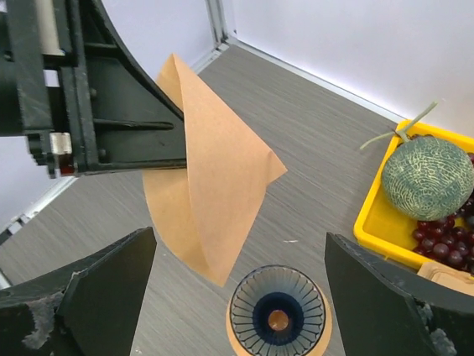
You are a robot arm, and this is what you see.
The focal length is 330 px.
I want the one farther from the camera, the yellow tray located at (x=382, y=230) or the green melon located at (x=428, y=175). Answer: yellow tray
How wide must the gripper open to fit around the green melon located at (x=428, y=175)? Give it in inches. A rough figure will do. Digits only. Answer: 4
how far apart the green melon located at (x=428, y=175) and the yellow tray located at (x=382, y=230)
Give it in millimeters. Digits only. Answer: 141
